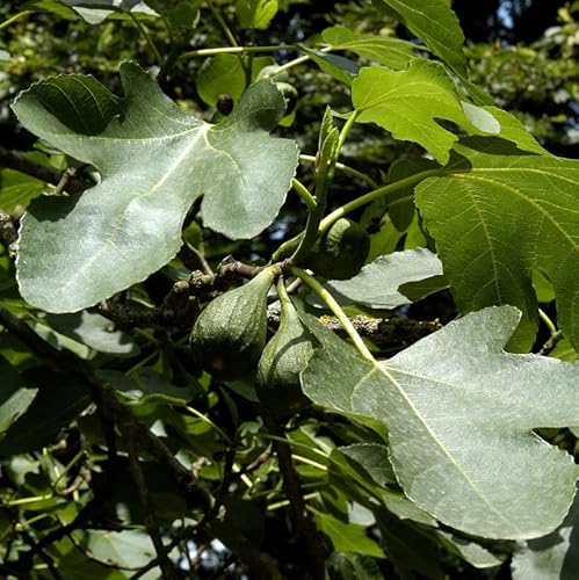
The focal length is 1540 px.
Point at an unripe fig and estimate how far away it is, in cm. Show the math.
Position in the image: (284, 364)
Edge pixels: (277, 414), (290, 301)
Size in pixels = √((290 − 277)² + (414 − 301)²) = 114 px
Real size ≈ 4.7 cm
Depth = focal length × real size / size in pixels = 1540 × 4.7 / 114 = 63.5 cm
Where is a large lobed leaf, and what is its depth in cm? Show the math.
Position in the image: (143, 183)
Edge pixels: (20, 241), (282, 114)
Size in pixels = √((282 − 20)² + (241 − 114)²) = 291 px
Real size ≈ 12.2 cm
Depth = focal length × real size / size in pixels = 1540 × 12.2 / 291 = 64.6 cm
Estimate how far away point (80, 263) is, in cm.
60.3
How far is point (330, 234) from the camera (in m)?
0.702
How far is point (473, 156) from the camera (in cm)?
71.3
